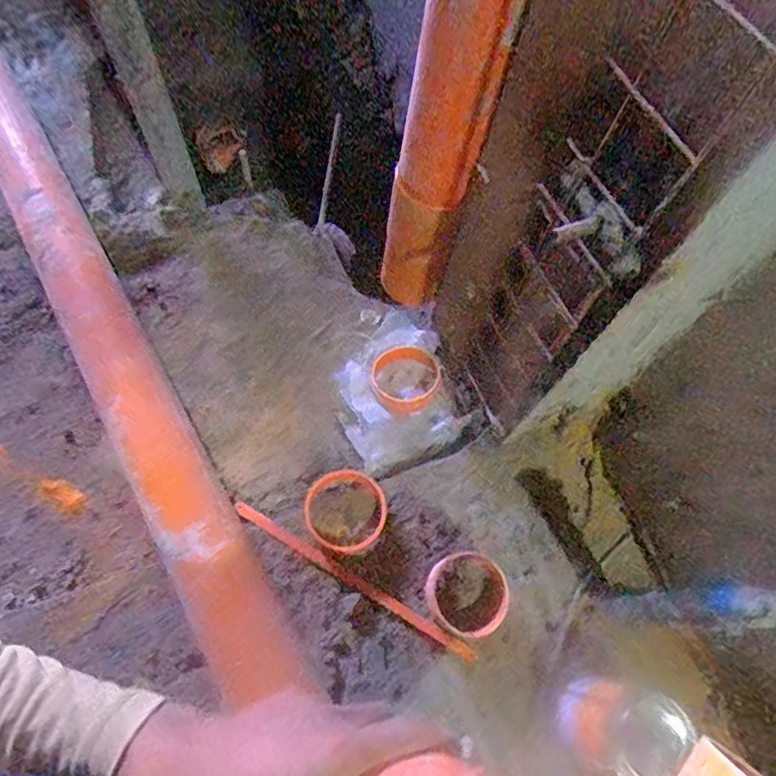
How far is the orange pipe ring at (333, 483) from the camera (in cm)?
61.7
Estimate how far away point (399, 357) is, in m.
0.683
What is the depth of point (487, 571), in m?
0.556
